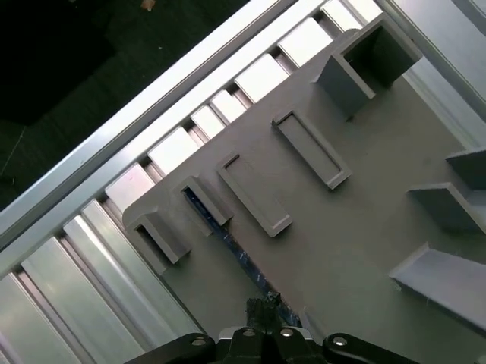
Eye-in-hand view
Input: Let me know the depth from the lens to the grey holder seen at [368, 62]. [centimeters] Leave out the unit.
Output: 19.2
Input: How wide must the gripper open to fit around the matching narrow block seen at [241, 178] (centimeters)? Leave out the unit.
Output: 2.0
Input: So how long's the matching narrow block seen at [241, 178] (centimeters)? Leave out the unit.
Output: 5.7
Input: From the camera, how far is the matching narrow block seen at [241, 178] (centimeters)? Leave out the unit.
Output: 19.0
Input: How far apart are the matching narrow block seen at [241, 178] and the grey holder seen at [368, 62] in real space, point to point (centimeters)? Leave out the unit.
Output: 11.1
